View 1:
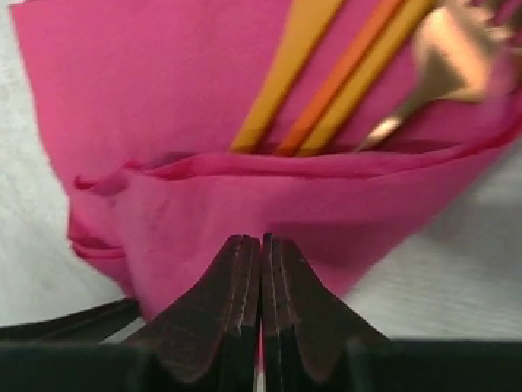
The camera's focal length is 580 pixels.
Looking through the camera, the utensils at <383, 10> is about 13 cm away.
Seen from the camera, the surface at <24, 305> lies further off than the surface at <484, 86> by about 23 cm.
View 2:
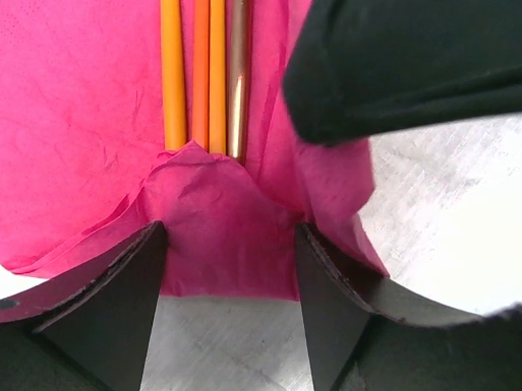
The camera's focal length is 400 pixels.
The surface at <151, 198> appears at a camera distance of 15 cm.
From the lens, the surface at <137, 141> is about 15 cm away.
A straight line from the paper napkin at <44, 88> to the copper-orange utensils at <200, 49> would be 6 cm long.
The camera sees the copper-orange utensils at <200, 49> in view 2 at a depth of 15 cm.
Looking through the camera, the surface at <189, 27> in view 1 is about 18 cm away.
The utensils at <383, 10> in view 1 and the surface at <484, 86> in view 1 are 3 cm apart.
